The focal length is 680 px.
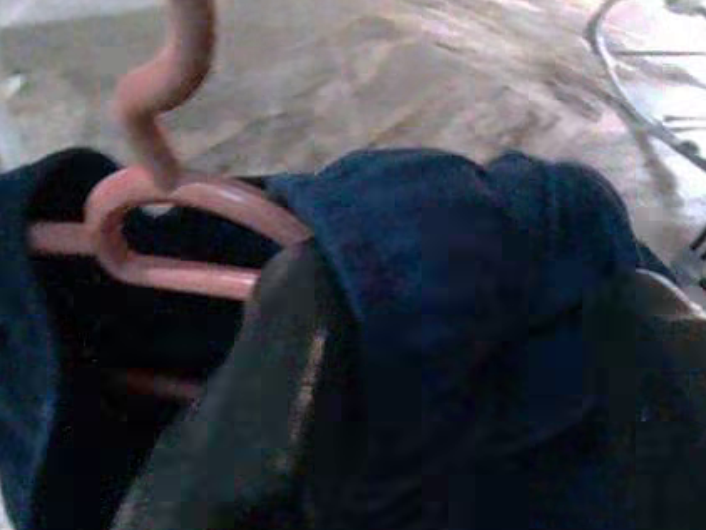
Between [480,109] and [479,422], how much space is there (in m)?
1.41

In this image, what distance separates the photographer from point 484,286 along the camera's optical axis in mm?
88

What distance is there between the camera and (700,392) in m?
0.06

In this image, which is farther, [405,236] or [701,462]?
[405,236]

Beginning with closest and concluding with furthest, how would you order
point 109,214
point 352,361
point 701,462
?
point 701,462
point 352,361
point 109,214

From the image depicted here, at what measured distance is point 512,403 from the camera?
0.10 meters

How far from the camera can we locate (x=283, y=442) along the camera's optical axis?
0.06 m

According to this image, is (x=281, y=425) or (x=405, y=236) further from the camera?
(x=405, y=236)

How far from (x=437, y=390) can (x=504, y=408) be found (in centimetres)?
1.5

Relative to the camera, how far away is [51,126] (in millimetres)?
1158

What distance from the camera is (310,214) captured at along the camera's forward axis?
0.09 metres

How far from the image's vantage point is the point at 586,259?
0.314 feet

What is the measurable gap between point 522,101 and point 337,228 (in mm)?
1495

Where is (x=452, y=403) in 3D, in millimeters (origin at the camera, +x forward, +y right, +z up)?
(93, 14, -19)

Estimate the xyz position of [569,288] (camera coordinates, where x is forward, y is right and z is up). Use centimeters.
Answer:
(9.6, 3.2, -0.3)

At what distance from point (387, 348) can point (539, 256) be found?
27 mm

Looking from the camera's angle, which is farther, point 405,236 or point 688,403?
point 405,236

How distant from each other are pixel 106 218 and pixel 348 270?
6.5cm

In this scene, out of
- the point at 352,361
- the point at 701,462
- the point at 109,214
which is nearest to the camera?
the point at 701,462

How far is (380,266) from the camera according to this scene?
3.30 inches

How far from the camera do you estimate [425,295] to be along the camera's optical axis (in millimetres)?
85

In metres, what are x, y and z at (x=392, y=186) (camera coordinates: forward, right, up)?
(0.088, 0.005, 0.010)
